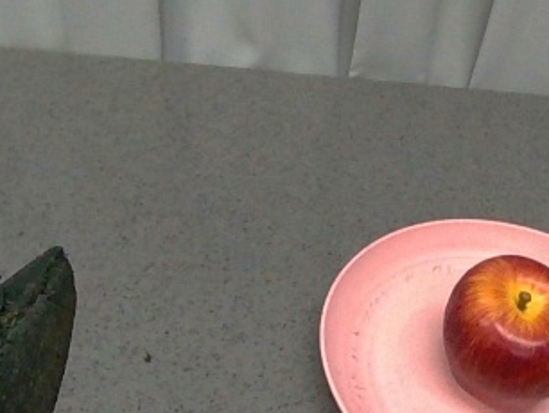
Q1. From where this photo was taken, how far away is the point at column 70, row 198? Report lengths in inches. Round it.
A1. 23 inches

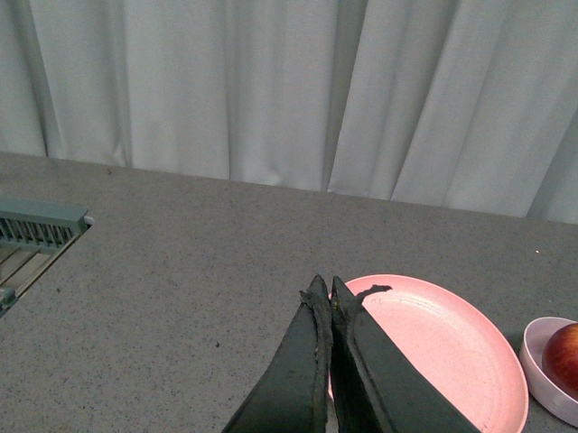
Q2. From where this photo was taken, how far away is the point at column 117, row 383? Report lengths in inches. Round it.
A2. 14 inches

